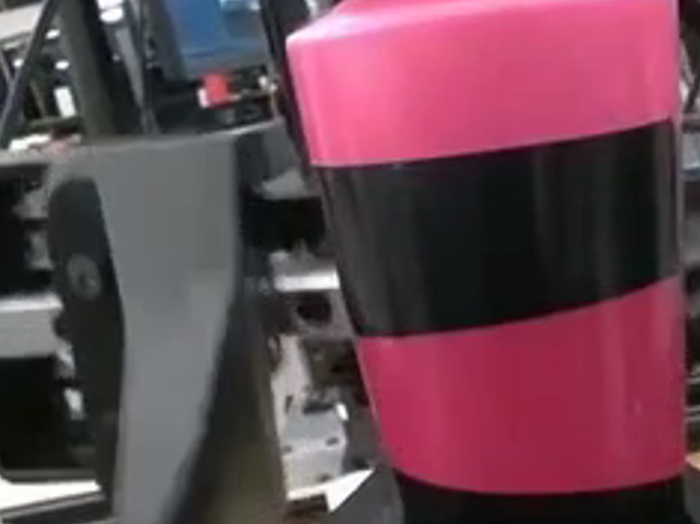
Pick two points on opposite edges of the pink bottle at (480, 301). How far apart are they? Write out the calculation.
Physical size ~ 2.9 cm
Opposite edges: (349, 305), (680, 297)
Size in pixels = sqrt((680 - 349)**2 + (305 - 297)**2) = 331 px
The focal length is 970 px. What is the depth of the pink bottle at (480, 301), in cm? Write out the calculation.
Distance = focal length * physical size / size in pixels = 970 * 2.9 / 331 = 8.5 cm
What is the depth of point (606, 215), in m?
0.077
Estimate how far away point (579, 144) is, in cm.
7.4
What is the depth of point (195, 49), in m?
0.887
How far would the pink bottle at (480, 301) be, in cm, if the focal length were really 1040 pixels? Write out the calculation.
Distance = focal length * physical size / size in pixels = 1040 * 2.9 / 331 = 9.1 cm
